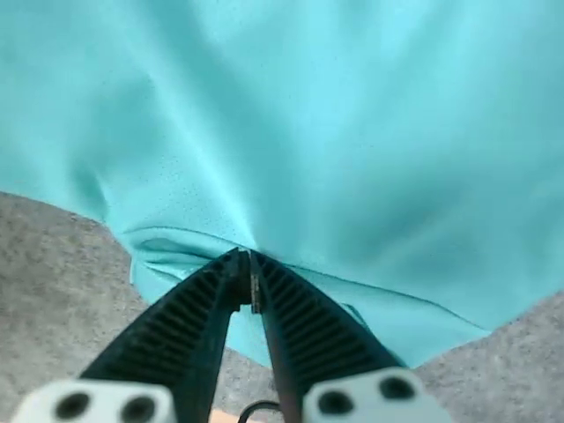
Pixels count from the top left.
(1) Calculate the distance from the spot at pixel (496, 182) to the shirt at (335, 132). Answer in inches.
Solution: 2.1 inches.
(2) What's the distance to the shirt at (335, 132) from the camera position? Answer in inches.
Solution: 4.7 inches.
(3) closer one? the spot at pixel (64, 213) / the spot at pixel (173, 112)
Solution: The spot at pixel (173, 112).
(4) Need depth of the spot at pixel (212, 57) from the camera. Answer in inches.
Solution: 4.4 inches.
